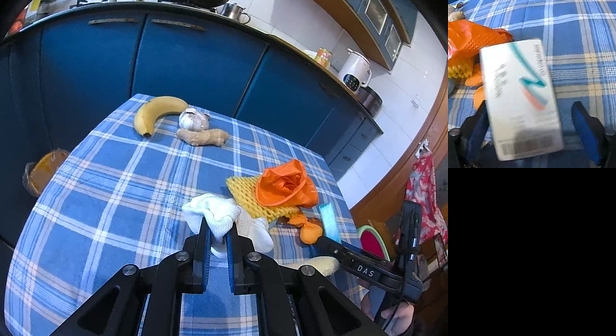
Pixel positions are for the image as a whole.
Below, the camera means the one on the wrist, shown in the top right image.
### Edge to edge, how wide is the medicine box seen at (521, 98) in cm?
5.1 cm

